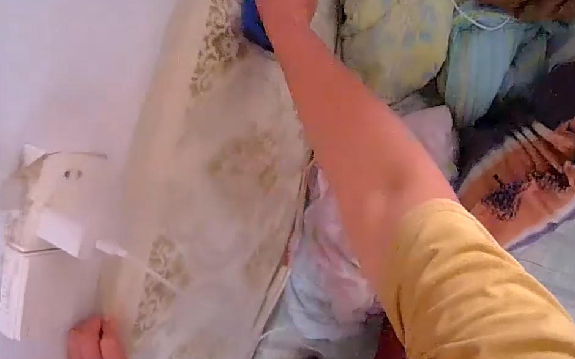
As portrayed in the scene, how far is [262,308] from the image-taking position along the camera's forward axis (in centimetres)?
78.8

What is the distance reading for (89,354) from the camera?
33.8cm

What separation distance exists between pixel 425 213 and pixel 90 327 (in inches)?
13.85

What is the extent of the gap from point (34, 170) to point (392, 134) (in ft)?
1.045

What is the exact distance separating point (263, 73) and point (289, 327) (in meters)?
0.651

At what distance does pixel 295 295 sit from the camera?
881 mm

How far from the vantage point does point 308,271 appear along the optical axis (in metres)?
0.856

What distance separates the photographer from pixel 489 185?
611 mm

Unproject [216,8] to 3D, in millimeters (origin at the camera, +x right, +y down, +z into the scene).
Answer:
(-74, -201, 405)

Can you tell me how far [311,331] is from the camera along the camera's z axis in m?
0.897

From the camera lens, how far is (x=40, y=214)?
253 millimetres

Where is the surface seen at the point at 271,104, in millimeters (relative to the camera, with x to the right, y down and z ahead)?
(-20, -107, 536)

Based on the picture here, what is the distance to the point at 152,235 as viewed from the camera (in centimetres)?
40.8

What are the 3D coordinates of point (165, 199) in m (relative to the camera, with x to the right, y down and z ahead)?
(-0.137, 0.022, 0.412)

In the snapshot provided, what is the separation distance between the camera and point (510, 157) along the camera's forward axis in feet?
1.999
